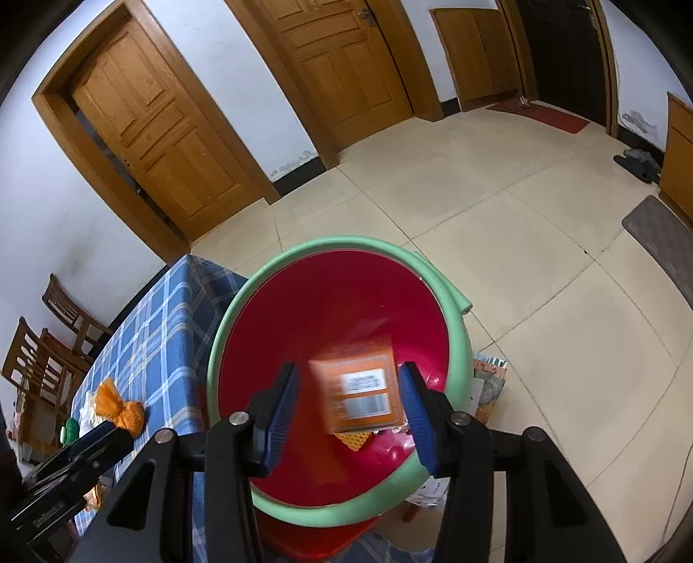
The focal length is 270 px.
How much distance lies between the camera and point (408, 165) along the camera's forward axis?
1289mm

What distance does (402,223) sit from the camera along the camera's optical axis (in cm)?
104.2

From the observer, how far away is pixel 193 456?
0.200 feet

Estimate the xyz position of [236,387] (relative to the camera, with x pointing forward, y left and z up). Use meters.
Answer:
(0.260, 0.120, -0.094)

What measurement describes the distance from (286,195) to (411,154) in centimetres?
84.0

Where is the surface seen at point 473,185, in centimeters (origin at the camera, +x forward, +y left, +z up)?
(100.7, -55.8, 51.3)

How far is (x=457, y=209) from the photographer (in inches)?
38.04

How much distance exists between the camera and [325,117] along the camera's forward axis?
1.532 metres

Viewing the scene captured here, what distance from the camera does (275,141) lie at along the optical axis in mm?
1370

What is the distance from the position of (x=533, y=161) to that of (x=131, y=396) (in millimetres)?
1615

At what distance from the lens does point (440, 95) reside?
1.409 meters

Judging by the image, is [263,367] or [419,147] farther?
[419,147]

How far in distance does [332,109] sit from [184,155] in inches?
42.73

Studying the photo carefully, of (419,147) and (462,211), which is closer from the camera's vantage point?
(462,211)

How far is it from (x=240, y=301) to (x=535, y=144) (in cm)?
164.2

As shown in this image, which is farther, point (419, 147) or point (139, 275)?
point (139, 275)

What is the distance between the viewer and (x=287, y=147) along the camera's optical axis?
4.689 ft
